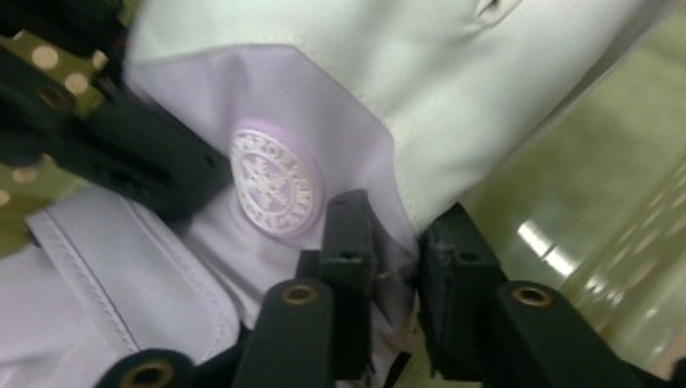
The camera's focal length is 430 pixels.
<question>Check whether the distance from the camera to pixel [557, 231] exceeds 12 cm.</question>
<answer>Yep</answer>
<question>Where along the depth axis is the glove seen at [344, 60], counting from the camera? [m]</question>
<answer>0.083</answer>
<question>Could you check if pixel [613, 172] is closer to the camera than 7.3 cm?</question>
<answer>Nope</answer>
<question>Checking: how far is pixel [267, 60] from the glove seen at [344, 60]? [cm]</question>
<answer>1.5</answer>
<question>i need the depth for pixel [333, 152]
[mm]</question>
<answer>89</answer>
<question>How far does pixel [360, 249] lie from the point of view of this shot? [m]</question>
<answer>0.075</answer>
